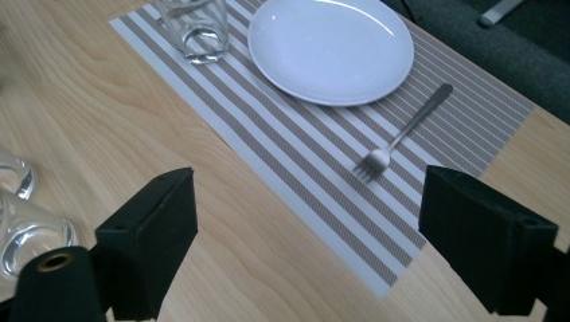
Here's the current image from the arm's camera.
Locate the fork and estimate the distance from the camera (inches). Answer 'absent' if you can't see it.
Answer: (403, 132), 12.5 inches
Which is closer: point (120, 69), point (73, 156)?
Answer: point (73, 156)
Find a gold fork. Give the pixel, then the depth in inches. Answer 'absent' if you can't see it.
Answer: absent
